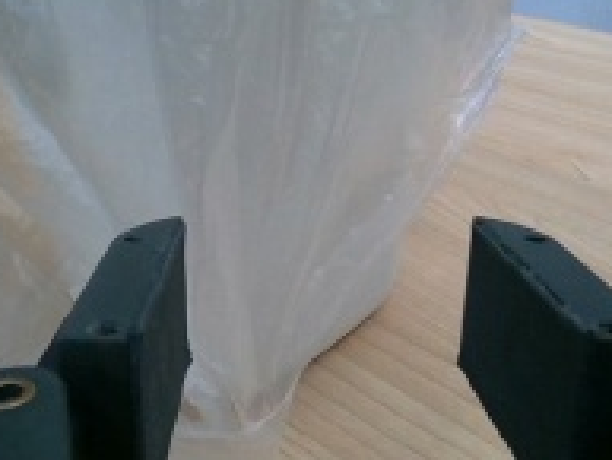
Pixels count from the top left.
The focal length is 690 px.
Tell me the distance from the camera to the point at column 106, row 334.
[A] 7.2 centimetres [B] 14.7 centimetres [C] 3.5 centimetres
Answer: A
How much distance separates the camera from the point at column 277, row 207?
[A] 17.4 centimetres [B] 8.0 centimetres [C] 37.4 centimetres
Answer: A
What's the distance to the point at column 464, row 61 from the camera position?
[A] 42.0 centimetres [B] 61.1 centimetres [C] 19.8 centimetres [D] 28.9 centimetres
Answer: C
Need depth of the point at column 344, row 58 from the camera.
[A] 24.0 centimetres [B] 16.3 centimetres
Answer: B
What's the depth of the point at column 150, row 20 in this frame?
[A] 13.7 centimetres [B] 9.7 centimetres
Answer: A
